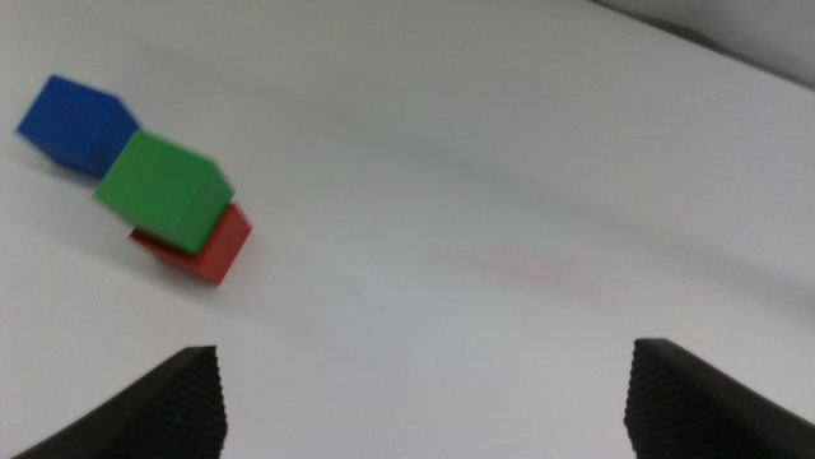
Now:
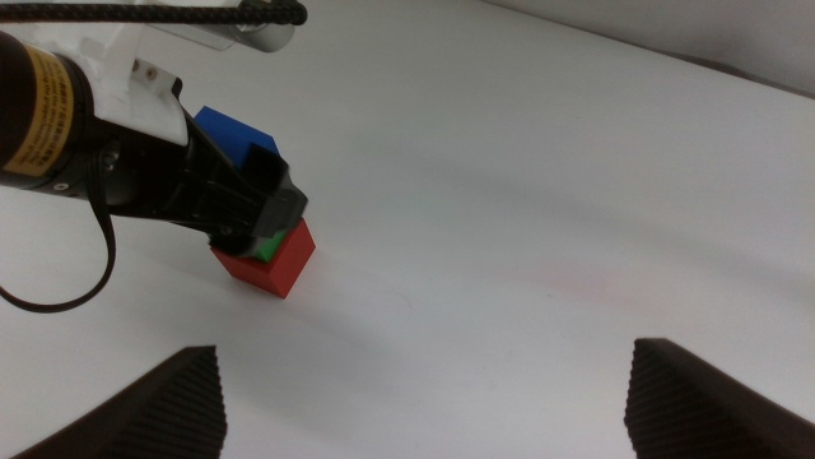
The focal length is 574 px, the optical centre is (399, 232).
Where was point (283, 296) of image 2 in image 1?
[216, 283]
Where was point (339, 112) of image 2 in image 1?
[278, 69]
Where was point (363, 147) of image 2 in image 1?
[305, 112]
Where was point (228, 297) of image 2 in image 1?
[155, 285]
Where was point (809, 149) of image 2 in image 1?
[768, 131]
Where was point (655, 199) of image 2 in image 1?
[611, 182]
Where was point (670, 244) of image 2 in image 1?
[623, 231]
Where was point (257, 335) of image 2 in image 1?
[189, 328]
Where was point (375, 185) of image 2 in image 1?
[318, 158]
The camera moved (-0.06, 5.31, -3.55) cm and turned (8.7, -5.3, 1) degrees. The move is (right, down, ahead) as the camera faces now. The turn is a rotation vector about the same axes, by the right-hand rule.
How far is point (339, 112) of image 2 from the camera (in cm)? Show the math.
Match in image 1: (278, 69)
Lens distortion: small
Without the rotation = (278, 69) rotated by (-8.7, 5.3, -1) degrees = (333, 163)
Disparity in y = 163 - 112 = 51 px
Pixels from centre = 163 - 232 = -69 px
Depth = (focal length * move down - pixels from centre * move ahead) / disparity = (574 * 5.31 - (-69) * (-3.55)) / 51 = (3047.94 - 244.95) / 51 = 2802.99 / 51 = 55.0 cm
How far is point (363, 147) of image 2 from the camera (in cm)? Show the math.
Match in image 1: (305, 112)
Lens distortion: small
Without the rotation = (305, 112) rotated by (-8.7, 5.3, -1) degrees = (359, 203)
Disparity in y = 203 - 147 = 56 px
Pixels from centre = 203 - 232 = -29 px
Depth = (focal length * move down - pixels from centre * move ahead) / disparity = (574 * 5.31 - (-29) * (-3.55)) / 56 = (3047.94 - 102.95) / 56 = 2944.99 / 56 = 52.6 cm
